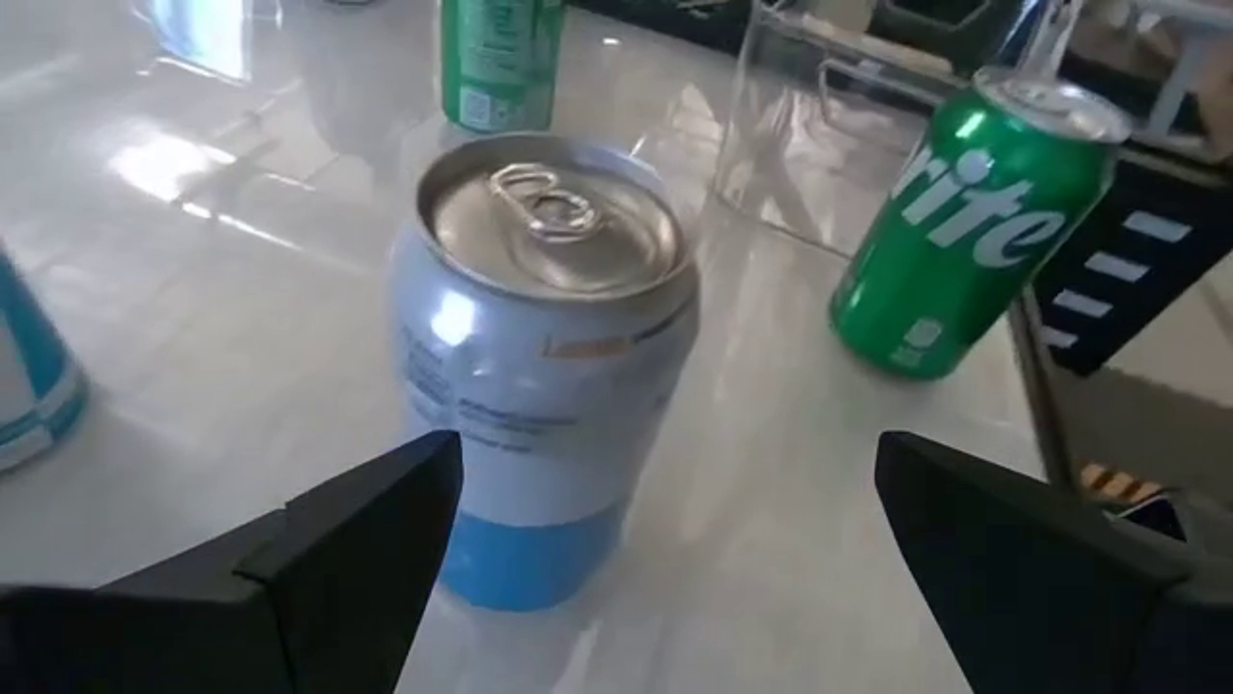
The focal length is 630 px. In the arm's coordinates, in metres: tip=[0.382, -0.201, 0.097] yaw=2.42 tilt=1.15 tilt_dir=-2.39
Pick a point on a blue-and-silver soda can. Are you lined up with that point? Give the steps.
Blue-and-silver soda can: at (41, 376)
Where the gripper would land, going straight down: (586, 664)
Offset right in the image ≈ -0.168 m
Offset up in the image ≈ 0.059 m
Image right, in the arm's axes = (cos(yaw), sin(yaw)) = (cos(2.42), sin(2.42)) = (-0.751, 0.661)
Image up, in the arm's axes = (-sin(yaw), cos(yaw)) = (-0.661, -0.751)
Move = offset right × image right + offset up × image up = -0.168 × (-0.751, 0.661) + 0.059 × (-0.661, -0.751) = (0.087, -0.155) m
Goal = tip + move = (0.382, -0.201) + (0.087, -0.155) = (0.469, -0.356) m
Distance to move = √(0.087² + (-0.155)²) = 0.178 m
Lined up (within 0.02 m)? 0.178 ≥ 0.02, so no
